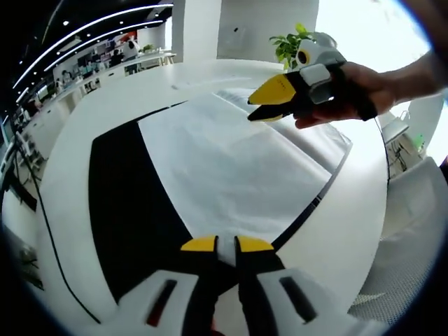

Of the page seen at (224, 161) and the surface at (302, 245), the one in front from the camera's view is the surface at (302, 245).
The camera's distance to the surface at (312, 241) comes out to 121 mm.
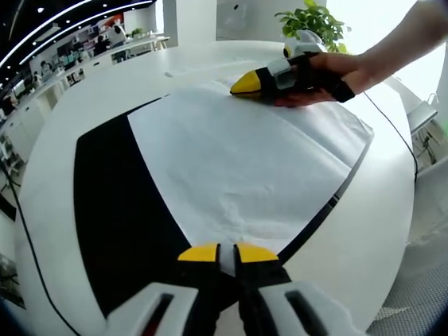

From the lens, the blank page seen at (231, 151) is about 186 mm away.
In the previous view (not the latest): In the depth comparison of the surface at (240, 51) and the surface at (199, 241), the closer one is the surface at (199, 241).
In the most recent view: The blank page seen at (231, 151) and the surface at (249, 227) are 87 mm apart.
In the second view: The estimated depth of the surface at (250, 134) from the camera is 204 mm.
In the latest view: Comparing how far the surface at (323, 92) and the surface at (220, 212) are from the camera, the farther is the surface at (323, 92).
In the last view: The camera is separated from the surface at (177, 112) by 243 mm.
